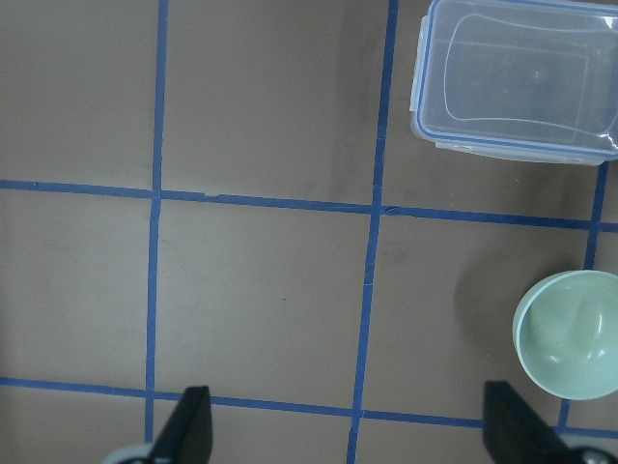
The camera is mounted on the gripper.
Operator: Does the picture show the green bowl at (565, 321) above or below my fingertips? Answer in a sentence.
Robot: The green bowl at (565, 321) appears above the fingertips in the picture.
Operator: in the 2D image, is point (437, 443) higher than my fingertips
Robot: No.
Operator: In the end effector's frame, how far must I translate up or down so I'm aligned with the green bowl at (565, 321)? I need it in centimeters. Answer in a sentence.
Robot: It's 7.7cm down.
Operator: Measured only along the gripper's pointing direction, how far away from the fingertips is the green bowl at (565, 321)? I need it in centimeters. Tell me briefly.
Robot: 32.8cm from the fingertips.
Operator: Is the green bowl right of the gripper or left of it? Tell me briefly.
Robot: Hmm, right.
